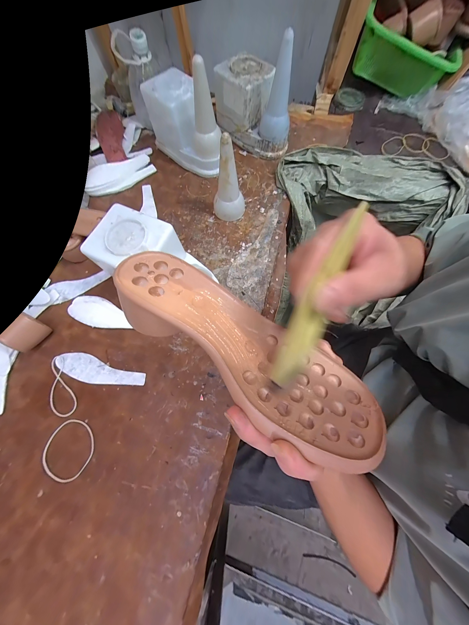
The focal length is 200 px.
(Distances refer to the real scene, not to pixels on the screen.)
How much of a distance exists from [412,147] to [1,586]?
1.13 m

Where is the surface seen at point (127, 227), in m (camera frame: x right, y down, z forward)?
(-0.168, -0.133, 0.314)

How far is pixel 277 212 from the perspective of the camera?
456 millimetres

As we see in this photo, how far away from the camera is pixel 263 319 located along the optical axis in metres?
0.19

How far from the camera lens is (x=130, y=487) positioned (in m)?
0.31

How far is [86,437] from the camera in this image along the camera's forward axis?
0.33 meters

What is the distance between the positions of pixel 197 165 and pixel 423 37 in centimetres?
73.2

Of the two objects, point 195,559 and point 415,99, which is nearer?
point 195,559

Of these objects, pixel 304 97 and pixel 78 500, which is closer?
pixel 78 500

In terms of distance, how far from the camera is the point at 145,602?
266 millimetres

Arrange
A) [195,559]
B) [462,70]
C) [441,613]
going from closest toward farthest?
[441,613], [195,559], [462,70]

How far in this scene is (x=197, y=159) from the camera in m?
0.47

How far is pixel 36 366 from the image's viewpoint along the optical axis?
0.37 metres

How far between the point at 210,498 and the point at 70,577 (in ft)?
0.69

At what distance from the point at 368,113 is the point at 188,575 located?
3.485ft

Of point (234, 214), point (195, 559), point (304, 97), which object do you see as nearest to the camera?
point (195, 559)

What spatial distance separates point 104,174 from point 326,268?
590 millimetres

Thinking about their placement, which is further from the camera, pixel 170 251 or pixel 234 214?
pixel 234 214

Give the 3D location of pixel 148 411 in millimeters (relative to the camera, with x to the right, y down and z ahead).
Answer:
(-144, 166, 337)

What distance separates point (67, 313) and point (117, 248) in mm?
203

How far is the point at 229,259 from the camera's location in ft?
1.39

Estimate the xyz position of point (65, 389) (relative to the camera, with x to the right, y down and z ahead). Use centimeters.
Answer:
(-29.7, 13.5, 35.1)

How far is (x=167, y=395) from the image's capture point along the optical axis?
0.34 meters
